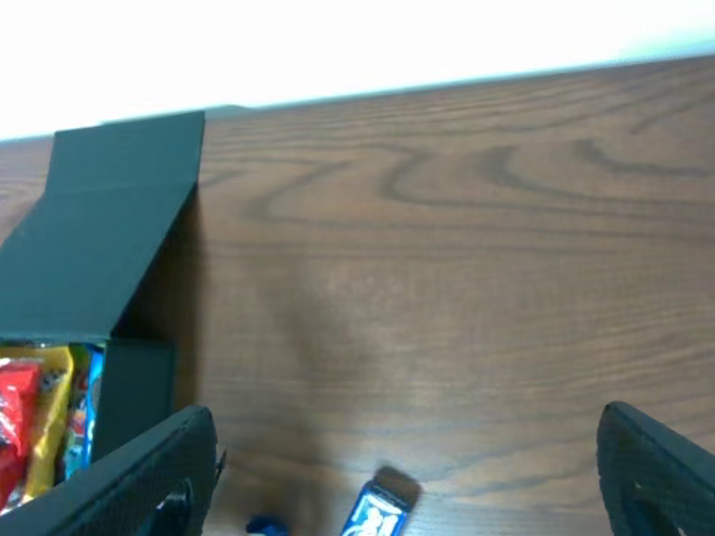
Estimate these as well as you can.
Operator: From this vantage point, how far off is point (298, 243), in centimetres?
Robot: About 45.2cm.
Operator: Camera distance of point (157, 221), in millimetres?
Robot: Approximately 477mm.
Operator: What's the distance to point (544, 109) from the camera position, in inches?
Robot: 15.7in, roughly.
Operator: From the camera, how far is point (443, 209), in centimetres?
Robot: Around 41.1cm.
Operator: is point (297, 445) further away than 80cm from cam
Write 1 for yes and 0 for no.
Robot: 0
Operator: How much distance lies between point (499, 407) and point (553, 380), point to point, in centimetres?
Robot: I'd say 4.5cm.
